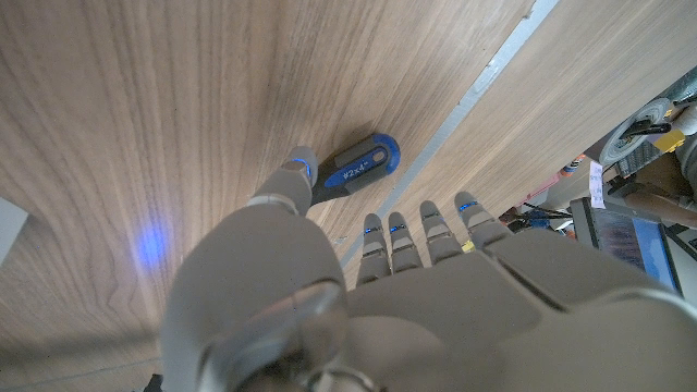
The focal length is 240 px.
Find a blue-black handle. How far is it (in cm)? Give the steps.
Position in the image: (354, 169)
Edge pixels: (342, 152), (361, 188)
Apparent span = √((361 - 342)² + (188 - 152)²) = 41 px
Real span ≈ 3.2 cm
Distance from the camera = focal length × real span / apparent span = 240 × 3.2 / 41 = 18.7 cm
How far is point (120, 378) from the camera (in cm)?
51.0
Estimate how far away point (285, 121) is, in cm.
17.7
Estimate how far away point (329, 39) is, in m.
0.146
